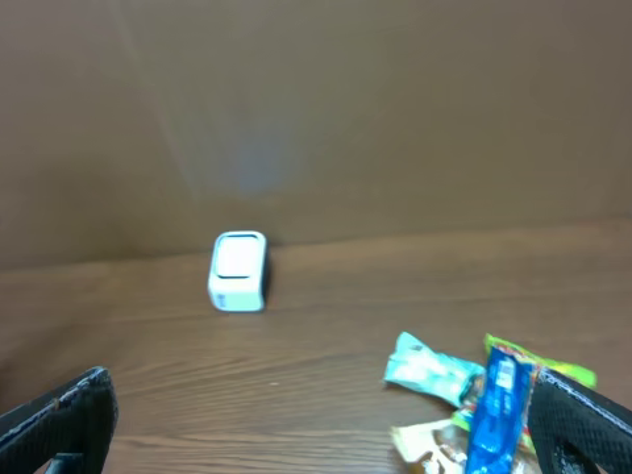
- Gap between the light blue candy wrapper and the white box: 234 mm
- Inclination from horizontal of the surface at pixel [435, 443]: 13 deg
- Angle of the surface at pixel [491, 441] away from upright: 78 deg
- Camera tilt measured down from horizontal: 42 deg
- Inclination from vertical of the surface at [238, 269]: 73 deg
